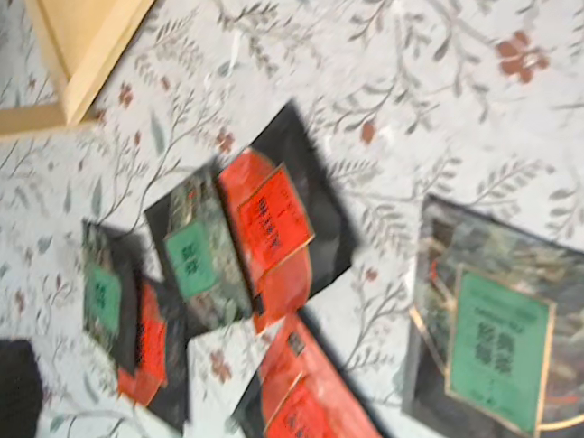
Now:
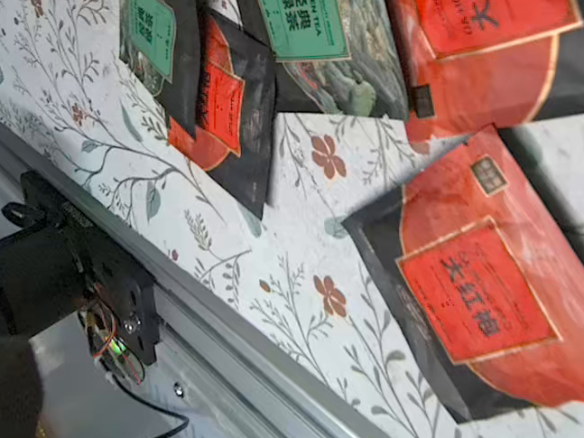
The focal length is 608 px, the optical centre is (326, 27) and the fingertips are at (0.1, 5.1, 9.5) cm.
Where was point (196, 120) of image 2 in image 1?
[136, 363]
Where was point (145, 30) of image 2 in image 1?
[100, 299]
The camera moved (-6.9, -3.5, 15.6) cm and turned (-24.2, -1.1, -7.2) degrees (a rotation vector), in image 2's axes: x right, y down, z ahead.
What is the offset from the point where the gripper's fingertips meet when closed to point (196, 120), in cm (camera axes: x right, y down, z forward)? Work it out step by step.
In image 1: (136, 363)
Lens distortion: small, but non-square pixels can throw off triangulation
Depth by eye ≈ 29.8 cm
Right of the camera ≈ -6.4 cm
Down from the camera ≈ 4.3 cm
Offset = (right, down, depth) − fingertips = (-6.4, 4.3, 29.8) − (0.1, 5.1, 9.5) = (-6.5, -0.8, 20.3) cm
Would the fingertips close on that exact spot? no
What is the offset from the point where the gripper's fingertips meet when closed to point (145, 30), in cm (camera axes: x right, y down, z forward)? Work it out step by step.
In image 1: (100, 299)
Lens distortion: small, but non-square pixels can throw off triangulation
Depth by eye ≈ 30.6 cm
Right of the camera = (x − centre x) × depth ÷ focal length = (145 − 326) × 30.6 ÷ 608 = -9.1 cm
Down from the camera = (y − centre y) × depth ÷ focal length = (30 − 27) × 30.6 ÷ 608 = 0.2 cm
Offset = (right, down, depth) − fingertips = (-9.1, 0.2, 30.6) − (0.1, 5.1, 9.5) = (-9.2, -4.9, 21.1) cm
Would the fingertips close on that exact spot? no
